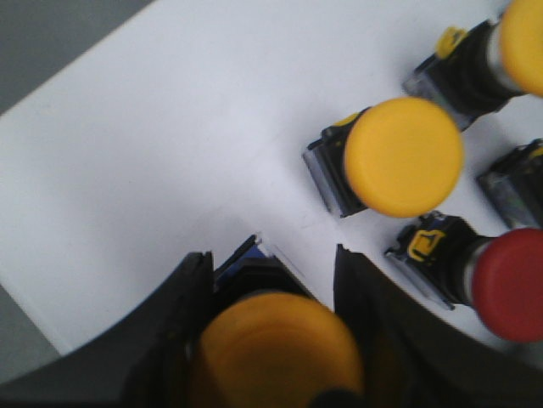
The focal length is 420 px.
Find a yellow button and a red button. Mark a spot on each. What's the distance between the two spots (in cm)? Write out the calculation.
Yellow button: at (404, 152), depth ≈ 13.1 cm
Red button: at (507, 276), depth ≈ 13.6 cm
Gap in the image plane ≈ 5.3 cm
Depth gap = 13.6 - 13.1 = 0.5 cm
Straight-line distance = √(gap in the image plane² + depth gap²) = √(5.3² + 0.5²) = 5.3 cm
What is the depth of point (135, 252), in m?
0.195
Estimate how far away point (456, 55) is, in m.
0.173
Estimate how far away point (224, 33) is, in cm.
20.1
